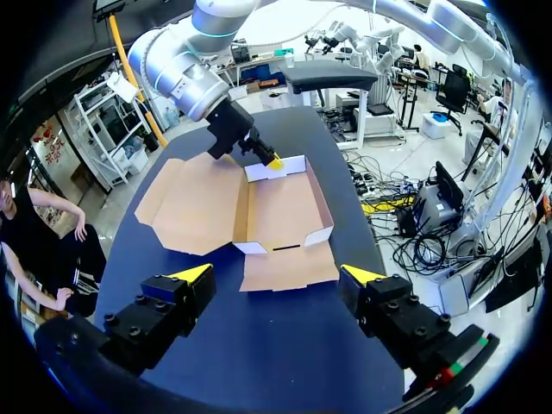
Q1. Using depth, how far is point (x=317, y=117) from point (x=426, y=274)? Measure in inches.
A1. 39 in

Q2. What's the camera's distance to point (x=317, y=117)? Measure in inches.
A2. 23 in

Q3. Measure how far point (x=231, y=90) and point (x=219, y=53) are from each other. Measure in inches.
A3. 53 in

